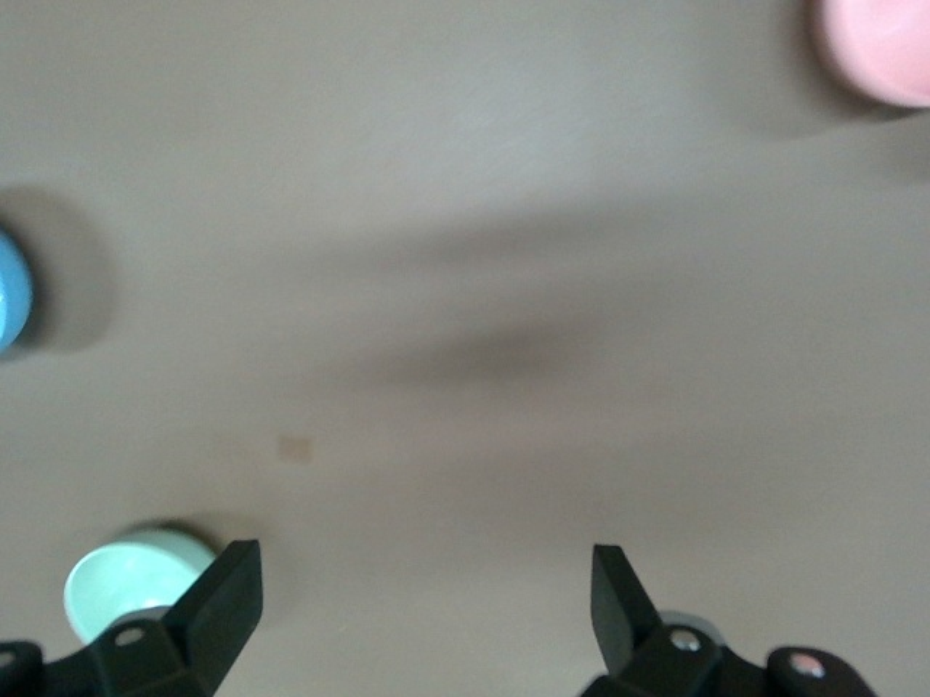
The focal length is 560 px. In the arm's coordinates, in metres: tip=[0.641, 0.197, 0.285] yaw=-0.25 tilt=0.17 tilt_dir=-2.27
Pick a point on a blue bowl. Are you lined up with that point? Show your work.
Blue bowl: at (15, 272)
Where the gripper would land: (478, 328)
Gap right in the image ≈ -0.354 m
Gap up in the image ≈ 0.048 m
Image right, in the arm's axes = (cos(yaw), sin(yaw)) = (cos(-0.25), sin(-0.25)) = (0.969, -0.247)
Image up, in the arm's axes = (-sin(yaw), cos(yaw)) = (0.247, 0.969)
Move = gap right × image right + gap up × image up = -0.354 × (0.969, -0.247) + 0.048 × (0.247, 0.969) = (-0.331, 0.134) m
Goal = tip + move = (0.641, 0.197) + (-0.331, 0.134) = (0.310, 0.331) m
Length of the move = √((-0.331)² + 0.134²) = 0.357 m
Lined up (within 0.02 m)? 0.357 ≥ 0.02, so no
